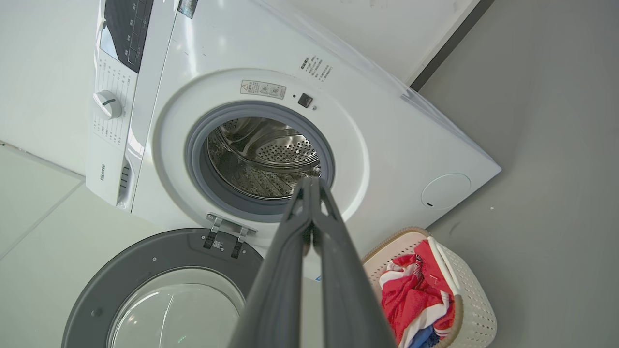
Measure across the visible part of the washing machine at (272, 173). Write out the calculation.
True size ~ 97.3 cm
Endpoints: (86, 173), (497, 173)
Size in pixels = 497 - 86 = 411 px
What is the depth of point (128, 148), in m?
0.516
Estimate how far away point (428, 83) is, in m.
0.975
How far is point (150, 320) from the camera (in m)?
0.509
